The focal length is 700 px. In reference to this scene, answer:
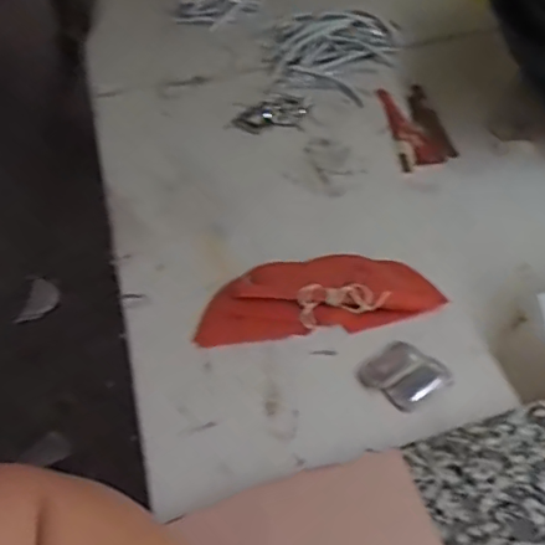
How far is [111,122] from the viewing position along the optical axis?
790 mm

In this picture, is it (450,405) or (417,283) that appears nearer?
(450,405)

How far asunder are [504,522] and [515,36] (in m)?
0.479

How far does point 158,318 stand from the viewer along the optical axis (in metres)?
0.594

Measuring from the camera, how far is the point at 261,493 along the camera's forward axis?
45.3 centimetres

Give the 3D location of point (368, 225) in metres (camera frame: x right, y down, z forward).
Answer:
(0.088, -0.043, 0.648)

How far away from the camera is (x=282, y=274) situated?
1.976ft

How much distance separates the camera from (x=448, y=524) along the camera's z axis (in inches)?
16.63

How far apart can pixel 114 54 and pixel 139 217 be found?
296 mm

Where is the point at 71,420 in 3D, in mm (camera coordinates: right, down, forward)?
(-444, 327, 1575)

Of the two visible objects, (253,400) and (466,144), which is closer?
(253,400)

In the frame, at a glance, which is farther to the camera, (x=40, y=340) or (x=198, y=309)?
(x=40, y=340)

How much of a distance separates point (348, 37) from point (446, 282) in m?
0.396

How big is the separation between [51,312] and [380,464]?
1.257m

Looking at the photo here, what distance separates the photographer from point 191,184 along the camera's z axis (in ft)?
2.239

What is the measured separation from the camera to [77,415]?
5.170 ft

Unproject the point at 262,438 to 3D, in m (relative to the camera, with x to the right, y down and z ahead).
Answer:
(-0.007, 0.120, 0.507)

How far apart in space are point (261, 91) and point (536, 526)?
57.4 cm

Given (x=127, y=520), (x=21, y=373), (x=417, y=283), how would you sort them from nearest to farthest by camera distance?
(x=127, y=520) < (x=417, y=283) < (x=21, y=373)

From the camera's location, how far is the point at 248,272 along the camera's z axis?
2.025ft

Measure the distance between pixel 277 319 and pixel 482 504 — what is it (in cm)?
21.9

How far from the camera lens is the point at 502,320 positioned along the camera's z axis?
21.83 inches

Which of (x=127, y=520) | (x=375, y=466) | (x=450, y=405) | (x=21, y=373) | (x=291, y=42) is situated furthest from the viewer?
(x=21, y=373)
